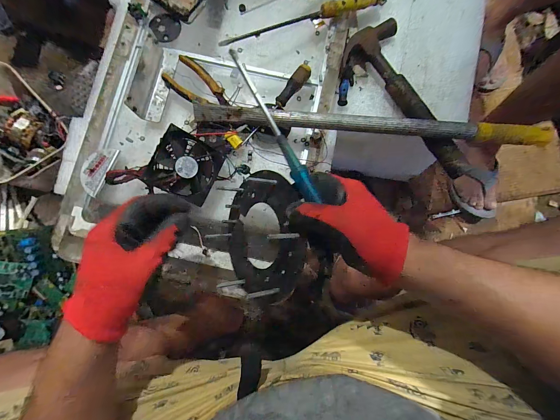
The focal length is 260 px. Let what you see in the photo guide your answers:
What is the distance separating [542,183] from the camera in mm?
730

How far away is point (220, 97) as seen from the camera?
0.442m

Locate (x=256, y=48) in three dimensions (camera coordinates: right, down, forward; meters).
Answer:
(-0.043, -0.294, 0.465)

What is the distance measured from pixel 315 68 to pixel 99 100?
1.252ft

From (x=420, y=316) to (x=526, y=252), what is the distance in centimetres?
13.4

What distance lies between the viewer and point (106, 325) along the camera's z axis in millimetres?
235

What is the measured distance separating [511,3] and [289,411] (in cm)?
103.2

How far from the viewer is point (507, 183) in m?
0.687

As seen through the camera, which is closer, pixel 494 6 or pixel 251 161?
pixel 251 161

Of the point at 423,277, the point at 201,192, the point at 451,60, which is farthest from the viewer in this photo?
the point at 451,60

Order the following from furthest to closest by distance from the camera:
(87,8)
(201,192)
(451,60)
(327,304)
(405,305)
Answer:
(87,8)
(327,304)
(451,60)
(201,192)
(405,305)

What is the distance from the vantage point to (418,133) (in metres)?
0.390

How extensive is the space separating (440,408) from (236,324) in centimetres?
51.2

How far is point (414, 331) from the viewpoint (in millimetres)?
329

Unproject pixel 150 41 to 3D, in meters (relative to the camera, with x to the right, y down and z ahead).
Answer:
(-0.208, -0.270, 0.411)

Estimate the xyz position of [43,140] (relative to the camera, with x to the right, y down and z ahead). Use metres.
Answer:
(-0.574, -0.168, 0.621)

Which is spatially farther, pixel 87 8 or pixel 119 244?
pixel 87 8

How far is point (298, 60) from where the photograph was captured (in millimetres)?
462

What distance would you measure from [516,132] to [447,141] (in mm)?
365

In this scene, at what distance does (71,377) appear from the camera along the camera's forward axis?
22.6 centimetres

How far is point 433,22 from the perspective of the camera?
46.2cm

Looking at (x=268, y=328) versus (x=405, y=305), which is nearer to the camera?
(x=405, y=305)

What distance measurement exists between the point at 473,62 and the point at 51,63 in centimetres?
104.6
